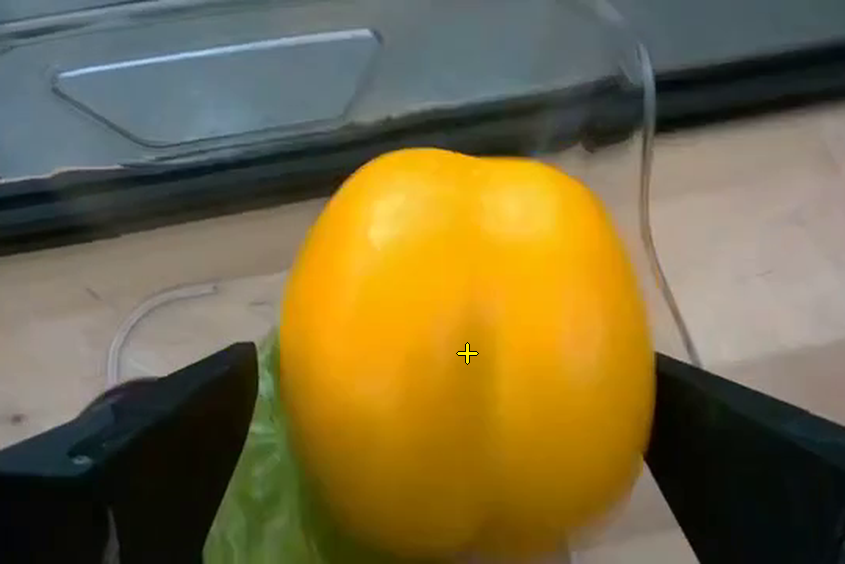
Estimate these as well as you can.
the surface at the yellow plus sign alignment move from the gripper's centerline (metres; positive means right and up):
(0.003, 0.017)
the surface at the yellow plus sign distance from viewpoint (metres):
0.082
